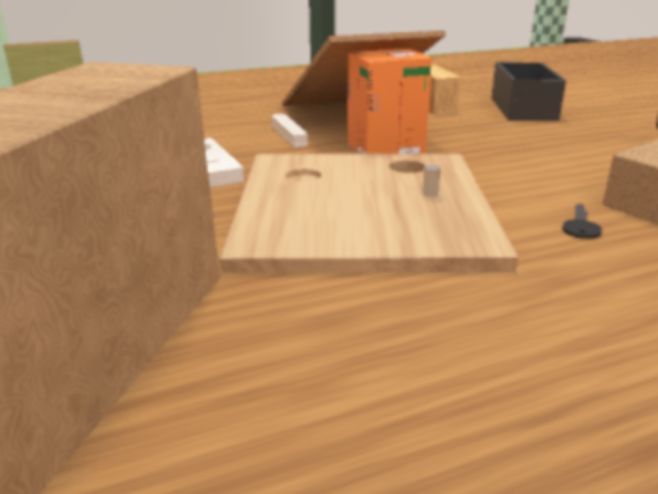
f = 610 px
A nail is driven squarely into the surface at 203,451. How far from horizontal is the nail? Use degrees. 90
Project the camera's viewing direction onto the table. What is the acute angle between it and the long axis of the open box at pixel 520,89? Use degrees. 3
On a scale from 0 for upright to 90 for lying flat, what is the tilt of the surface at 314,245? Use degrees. 90
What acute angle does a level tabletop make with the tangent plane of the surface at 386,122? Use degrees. 90
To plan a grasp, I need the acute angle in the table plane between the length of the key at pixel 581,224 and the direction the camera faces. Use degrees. 5
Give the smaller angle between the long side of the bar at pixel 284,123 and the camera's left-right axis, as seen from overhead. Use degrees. 69
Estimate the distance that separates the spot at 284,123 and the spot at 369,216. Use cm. 21.5
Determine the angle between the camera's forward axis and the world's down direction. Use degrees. 63
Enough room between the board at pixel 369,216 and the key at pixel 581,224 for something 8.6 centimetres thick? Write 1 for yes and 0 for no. 0
